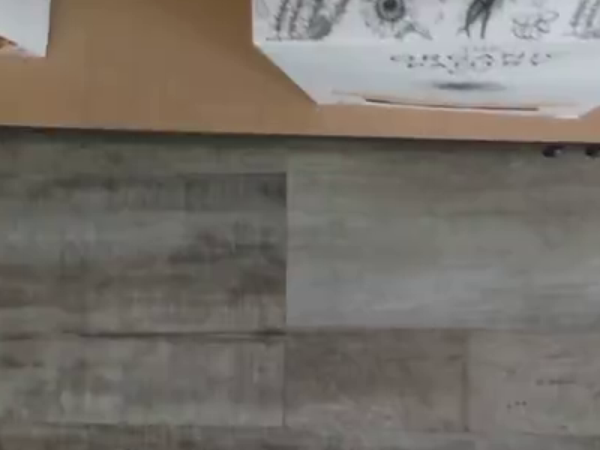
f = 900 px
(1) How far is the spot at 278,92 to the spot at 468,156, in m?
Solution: 0.121 m
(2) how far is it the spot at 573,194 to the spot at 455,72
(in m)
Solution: 0.231 m
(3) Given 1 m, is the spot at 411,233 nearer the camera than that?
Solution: Yes.
